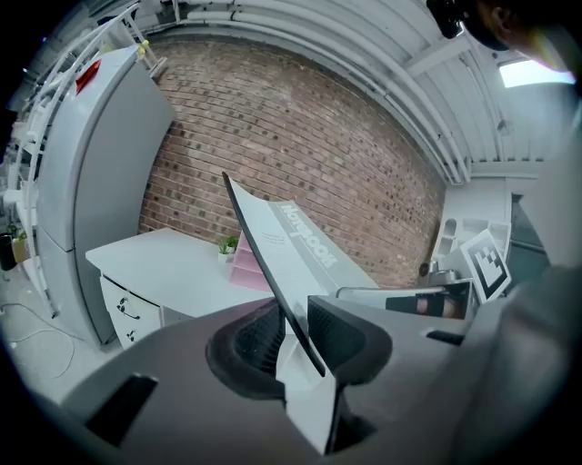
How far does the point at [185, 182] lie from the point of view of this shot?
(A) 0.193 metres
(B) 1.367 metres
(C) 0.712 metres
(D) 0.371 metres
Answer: (C) 0.712 metres
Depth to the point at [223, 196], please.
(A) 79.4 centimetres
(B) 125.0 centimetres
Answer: (A) 79.4 centimetres
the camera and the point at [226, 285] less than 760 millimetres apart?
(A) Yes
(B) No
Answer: (A) Yes
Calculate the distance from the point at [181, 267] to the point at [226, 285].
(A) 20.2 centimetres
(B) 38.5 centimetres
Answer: (A) 20.2 centimetres
